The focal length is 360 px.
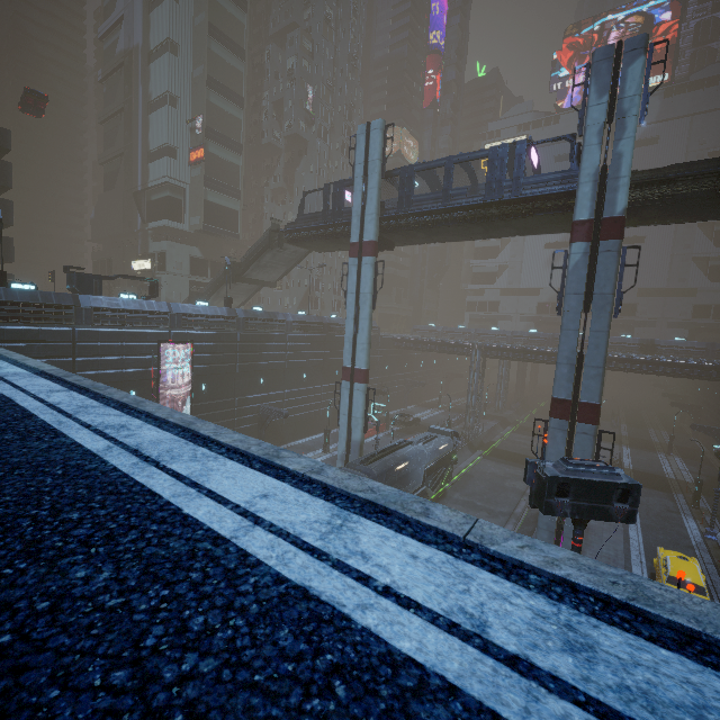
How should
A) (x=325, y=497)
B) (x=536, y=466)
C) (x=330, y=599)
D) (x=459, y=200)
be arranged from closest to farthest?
(x=330, y=599)
(x=325, y=497)
(x=536, y=466)
(x=459, y=200)

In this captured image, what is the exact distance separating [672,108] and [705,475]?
221ft

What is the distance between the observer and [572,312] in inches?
721

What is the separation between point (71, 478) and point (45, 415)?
194 cm

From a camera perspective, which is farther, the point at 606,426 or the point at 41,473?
the point at 606,426

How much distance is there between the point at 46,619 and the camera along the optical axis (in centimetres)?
134

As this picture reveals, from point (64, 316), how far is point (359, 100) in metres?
65.9

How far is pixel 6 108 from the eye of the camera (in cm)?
7738

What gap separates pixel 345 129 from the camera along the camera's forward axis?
62469 mm

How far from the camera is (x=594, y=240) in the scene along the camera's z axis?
17.5 m

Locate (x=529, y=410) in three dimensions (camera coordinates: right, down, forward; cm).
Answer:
(3175, 939, 6750)

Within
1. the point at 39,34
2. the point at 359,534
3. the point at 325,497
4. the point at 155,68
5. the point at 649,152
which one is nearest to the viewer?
the point at 359,534

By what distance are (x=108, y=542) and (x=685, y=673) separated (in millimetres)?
2515

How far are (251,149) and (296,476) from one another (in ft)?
236

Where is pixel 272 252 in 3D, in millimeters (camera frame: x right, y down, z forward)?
(-8325, -10259, 34375)

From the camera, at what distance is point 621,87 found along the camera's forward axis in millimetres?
16781

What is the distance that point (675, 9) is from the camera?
212 feet

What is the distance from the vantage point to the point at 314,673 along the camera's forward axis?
3.95ft

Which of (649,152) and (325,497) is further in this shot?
(649,152)

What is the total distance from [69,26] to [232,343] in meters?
100

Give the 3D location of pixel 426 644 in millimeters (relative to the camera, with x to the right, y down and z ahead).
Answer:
(250, 1062, 1346)

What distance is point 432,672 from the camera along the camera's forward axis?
1.24m

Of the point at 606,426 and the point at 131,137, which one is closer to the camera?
the point at 131,137
